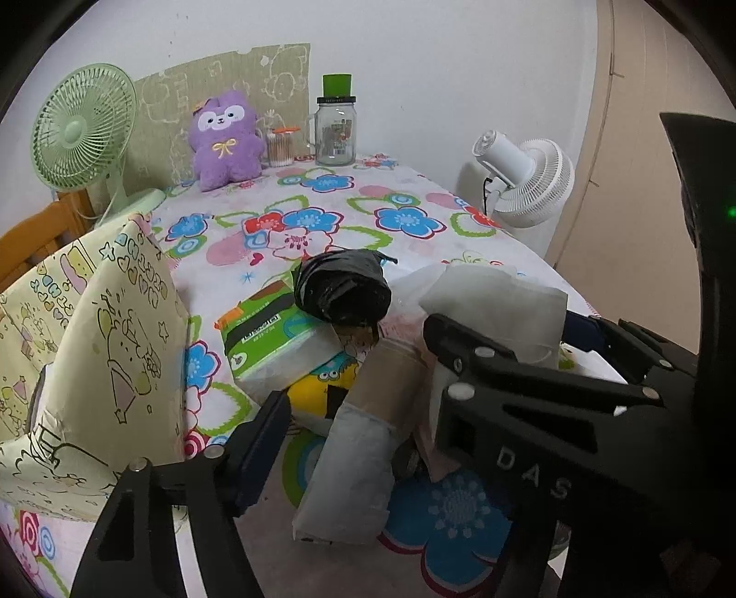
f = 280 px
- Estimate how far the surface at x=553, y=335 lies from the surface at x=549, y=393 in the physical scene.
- 0.080 metres
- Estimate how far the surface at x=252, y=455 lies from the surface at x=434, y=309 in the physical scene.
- 0.101 metres
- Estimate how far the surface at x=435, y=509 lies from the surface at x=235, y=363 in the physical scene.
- 0.121 metres
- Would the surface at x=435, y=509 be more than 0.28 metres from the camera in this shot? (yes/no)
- no
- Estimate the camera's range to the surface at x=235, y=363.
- 0.125 metres
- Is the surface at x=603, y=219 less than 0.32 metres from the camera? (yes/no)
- no
